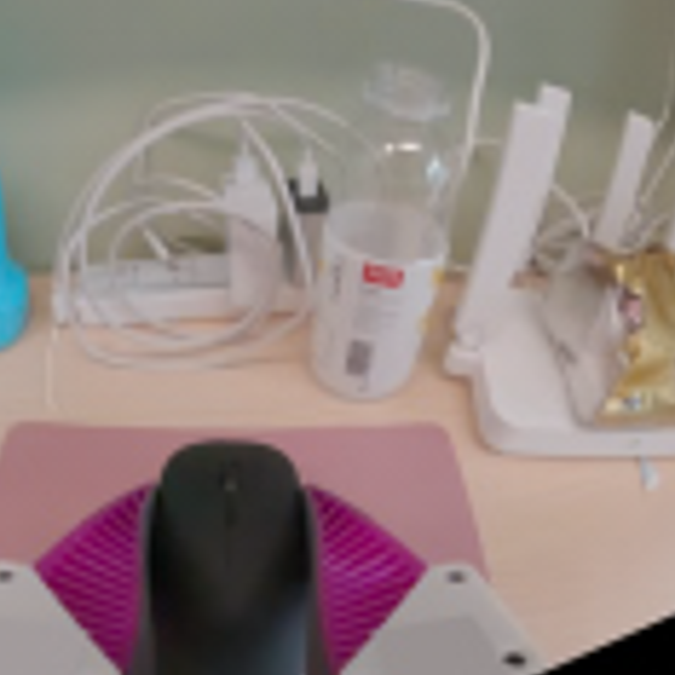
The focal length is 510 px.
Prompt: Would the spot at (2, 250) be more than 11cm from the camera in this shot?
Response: yes

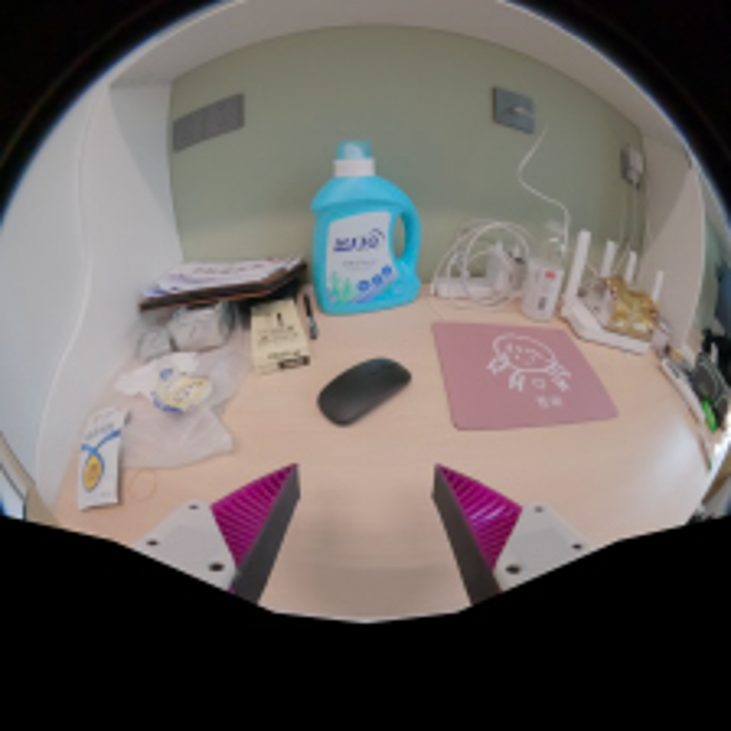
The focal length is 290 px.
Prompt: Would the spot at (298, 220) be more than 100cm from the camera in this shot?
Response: no

